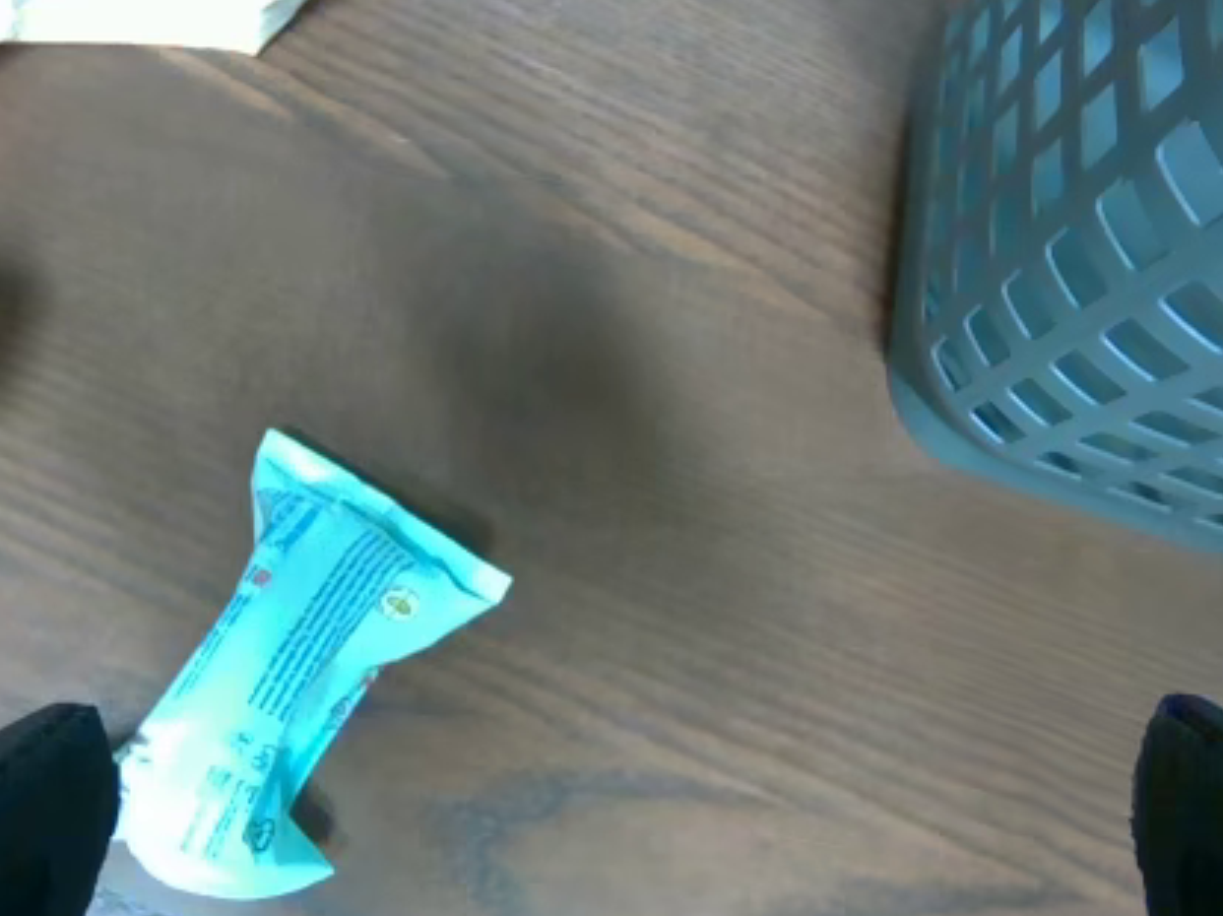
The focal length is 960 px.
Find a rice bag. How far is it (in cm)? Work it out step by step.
Pixel: (361, 586)
Opposite edges: (159, 875), (392, 502)
Apparent size = √((392 - 159)² + (875 - 502)²) = 440 px
True size ≈ 11.2 cm
Depth = focal length · true size / apparent size = 960 · 11.2 / 440 = 24.4 cm
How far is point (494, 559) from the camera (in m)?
0.31
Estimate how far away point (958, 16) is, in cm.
39.3
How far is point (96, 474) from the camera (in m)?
0.29
